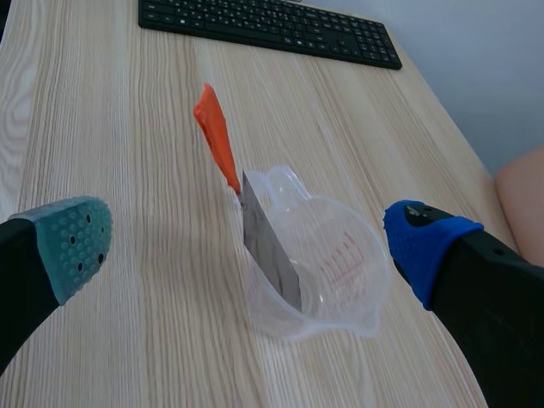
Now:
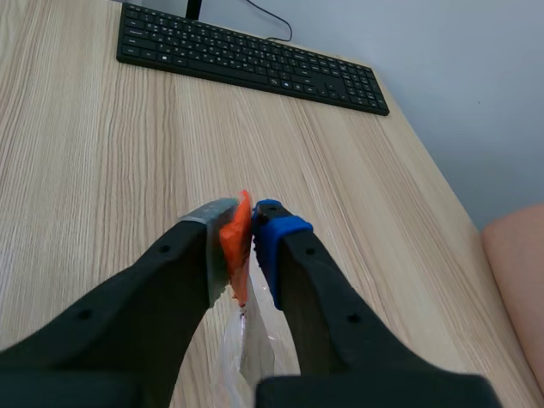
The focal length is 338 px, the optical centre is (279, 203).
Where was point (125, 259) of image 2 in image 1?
[163, 198]
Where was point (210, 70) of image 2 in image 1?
[225, 31]
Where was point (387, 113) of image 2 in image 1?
[399, 67]
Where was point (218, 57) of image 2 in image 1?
[233, 19]
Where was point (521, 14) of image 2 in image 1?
out of view
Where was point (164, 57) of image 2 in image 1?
[182, 21]
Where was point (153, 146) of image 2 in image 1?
[179, 103]
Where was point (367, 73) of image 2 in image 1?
[379, 28]
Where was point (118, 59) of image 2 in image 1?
[140, 25]
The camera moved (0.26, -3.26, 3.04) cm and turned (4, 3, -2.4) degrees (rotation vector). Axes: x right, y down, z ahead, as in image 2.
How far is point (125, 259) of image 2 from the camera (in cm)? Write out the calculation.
In image 1: (163, 198)
Lens distortion: small
With the camera's turn undone = (163, 198) rotated by (-4, -3, 2.4) degrees = (143, 216)
Shift in y = 216 − 259 = -43 px
Pixels from centre = 216 − 203 = 13 px
Depth = (focal length × move down − pixels from centre × move ahead) / shift = (338 × (-3.26) − 13 × 3.04) / (-43) = (-1101.88 − 39.52) / (-43) = -1141.4 / (-43) = 26.5 cm
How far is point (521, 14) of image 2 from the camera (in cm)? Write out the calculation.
In image 1: out of view, so can't triangulate
Estimated depth ≈ 52.2 cm
